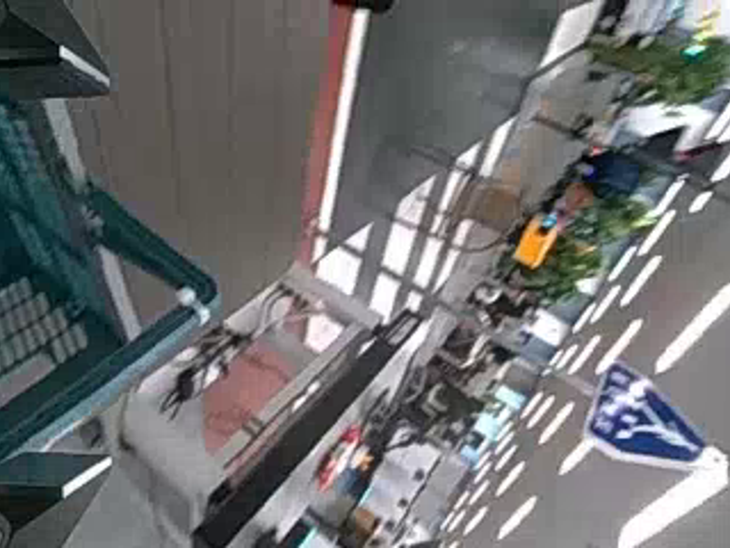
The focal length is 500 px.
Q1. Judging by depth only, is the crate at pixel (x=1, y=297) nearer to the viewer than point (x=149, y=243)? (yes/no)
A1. no

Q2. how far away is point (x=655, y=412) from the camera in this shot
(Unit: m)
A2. 1.954 m

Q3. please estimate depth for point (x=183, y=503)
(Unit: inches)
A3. 60.4 in

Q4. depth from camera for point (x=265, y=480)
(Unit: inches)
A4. 56.2 in

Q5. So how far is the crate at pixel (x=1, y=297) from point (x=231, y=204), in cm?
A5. 31.0 cm

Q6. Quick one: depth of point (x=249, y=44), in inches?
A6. 22.3 in

